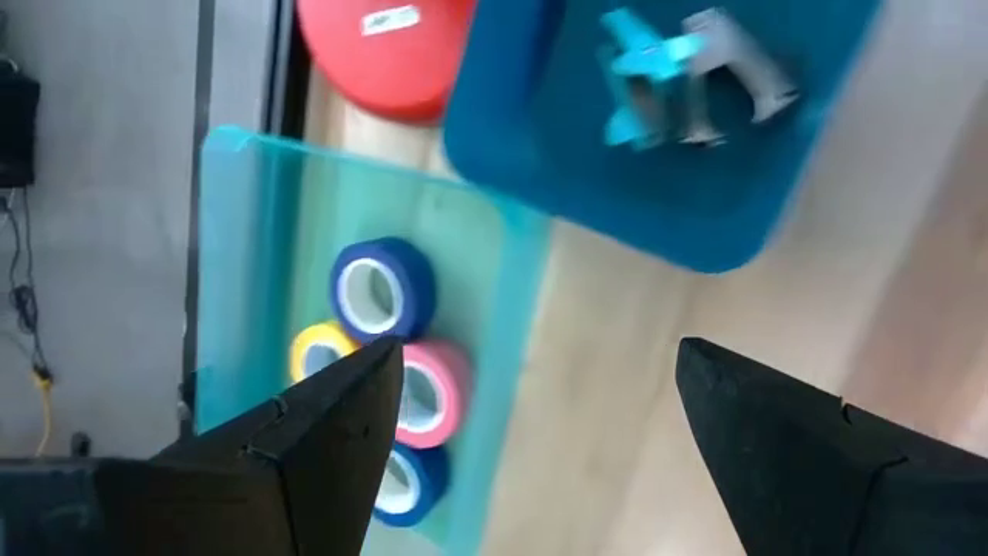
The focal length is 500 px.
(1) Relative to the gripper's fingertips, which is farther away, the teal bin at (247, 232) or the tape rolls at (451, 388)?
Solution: The teal bin.
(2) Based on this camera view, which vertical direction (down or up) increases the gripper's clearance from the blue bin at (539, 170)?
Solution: Down.
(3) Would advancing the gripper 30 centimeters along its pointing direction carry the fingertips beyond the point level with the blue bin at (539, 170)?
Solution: Yes.
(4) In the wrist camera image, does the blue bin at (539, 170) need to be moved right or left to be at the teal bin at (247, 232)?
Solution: Left.
